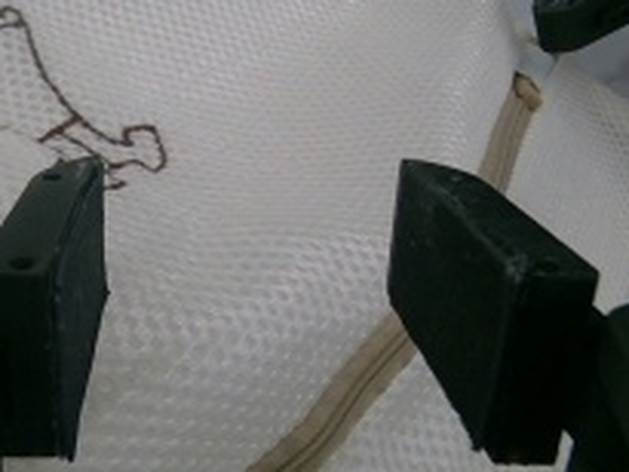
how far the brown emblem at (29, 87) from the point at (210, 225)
Estimated: 6.7 cm.

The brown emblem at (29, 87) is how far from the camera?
Its depth is about 18.1 cm.

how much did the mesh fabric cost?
can't tell from the photo

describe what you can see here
two dark gripper jaws are held open over a piece of white mesh fabric. a beige zip runs diagonally across the fabric on the right, and there's a brown line design at the upper left. nothing is being held between the jaws.

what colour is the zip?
the zip is beige.

